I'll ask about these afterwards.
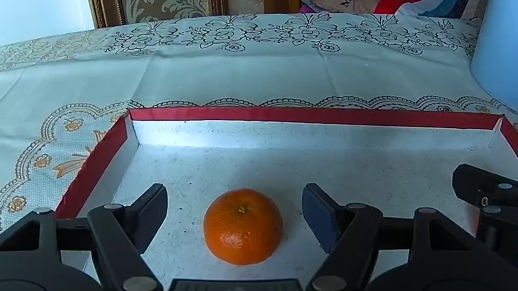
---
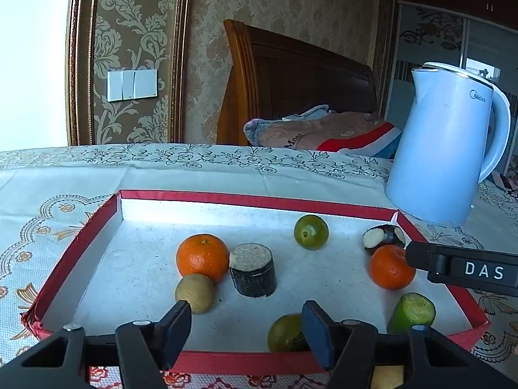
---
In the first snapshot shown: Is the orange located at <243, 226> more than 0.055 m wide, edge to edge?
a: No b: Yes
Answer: a: No
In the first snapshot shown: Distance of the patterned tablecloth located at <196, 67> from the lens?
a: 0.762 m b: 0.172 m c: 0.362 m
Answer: c: 0.362 m
